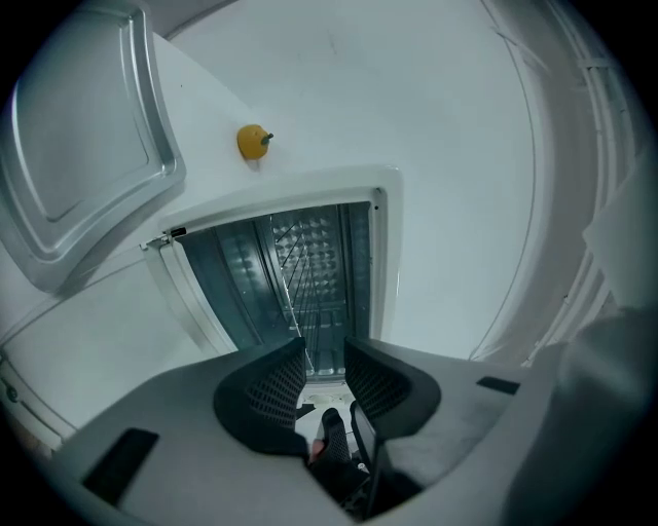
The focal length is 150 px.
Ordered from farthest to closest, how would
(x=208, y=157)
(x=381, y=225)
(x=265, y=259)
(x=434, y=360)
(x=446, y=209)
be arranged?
(x=446, y=209) → (x=265, y=259) → (x=208, y=157) → (x=381, y=225) → (x=434, y=360)

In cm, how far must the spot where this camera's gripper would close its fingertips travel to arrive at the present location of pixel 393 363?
4.9

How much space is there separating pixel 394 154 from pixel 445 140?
0.224 m

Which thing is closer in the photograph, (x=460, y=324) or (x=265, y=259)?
(x=265, y=259)

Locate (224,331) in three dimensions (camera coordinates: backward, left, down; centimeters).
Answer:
(-19.6, 15.4, 10.3)

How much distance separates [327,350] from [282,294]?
20.4 centimetres

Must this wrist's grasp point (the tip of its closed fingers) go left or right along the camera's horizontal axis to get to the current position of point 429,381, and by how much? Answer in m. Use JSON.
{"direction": "right", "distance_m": 0.035}

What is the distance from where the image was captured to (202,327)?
0.161 meters

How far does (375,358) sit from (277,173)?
52.9 centimetres

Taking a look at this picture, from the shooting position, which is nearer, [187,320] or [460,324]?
[187,320]

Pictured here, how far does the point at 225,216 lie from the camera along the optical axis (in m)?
0.120

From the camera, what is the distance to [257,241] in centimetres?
35.5

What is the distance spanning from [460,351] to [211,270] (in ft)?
5.220

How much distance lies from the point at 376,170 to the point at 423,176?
1.669 feet

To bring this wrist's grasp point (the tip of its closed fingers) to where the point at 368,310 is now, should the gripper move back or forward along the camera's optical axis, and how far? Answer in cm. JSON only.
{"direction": "forward", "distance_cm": 7.0}

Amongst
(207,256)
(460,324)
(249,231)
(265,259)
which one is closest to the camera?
(207,256)

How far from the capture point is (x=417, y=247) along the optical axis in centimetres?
55.8

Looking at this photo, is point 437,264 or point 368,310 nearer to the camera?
point 368,310

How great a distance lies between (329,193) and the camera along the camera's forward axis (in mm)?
113

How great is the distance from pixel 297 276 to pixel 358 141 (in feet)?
1.493

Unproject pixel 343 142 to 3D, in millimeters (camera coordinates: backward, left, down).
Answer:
(-408, -50, -373)

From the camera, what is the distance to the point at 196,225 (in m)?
0.125

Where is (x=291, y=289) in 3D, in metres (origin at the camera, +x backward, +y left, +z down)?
(-0.440, 0.105, 0.077)

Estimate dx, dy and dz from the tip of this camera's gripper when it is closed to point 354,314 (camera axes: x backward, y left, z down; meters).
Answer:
(-0.141, -0.037, 0.034)

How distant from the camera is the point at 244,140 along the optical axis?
30.5cm

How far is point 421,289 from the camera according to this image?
2.114 feet

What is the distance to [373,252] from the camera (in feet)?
0.452
